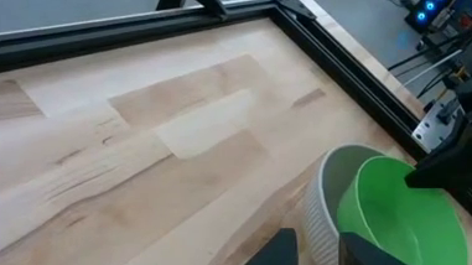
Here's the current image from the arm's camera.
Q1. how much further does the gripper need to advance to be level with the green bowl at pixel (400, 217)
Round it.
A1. Something like 26 cm.

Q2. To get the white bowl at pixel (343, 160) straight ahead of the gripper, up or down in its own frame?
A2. For pointing at the white bowl at pixel (343, 160), the required vertical shift in the gripper's own frame is down.

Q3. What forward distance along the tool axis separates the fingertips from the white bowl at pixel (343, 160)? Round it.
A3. The white bowl at pixel (343, 160) is 26 cm ahead.

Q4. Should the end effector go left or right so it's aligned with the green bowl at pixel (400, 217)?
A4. Looks like right.

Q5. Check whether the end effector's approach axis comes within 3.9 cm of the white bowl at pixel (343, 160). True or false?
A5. false

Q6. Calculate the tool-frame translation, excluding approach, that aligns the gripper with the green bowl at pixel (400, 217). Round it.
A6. The in-plane displacement from the gripper axis to the green bowl at pixel (400, 217) amounts to 10 cm to the right and 11 cm down.

